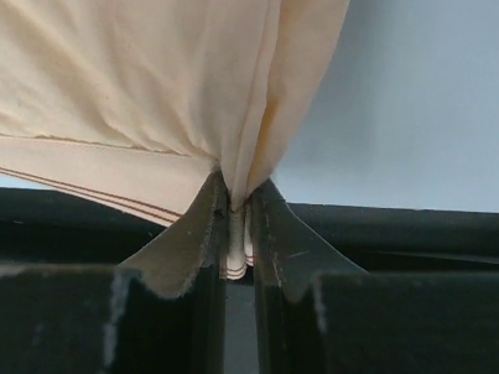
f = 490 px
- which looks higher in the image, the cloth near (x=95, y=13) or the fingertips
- The cloth near (x=95, y=13)
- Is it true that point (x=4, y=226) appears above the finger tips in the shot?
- No
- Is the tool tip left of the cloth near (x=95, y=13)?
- No
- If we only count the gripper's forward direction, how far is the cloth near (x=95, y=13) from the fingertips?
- 0.024 m
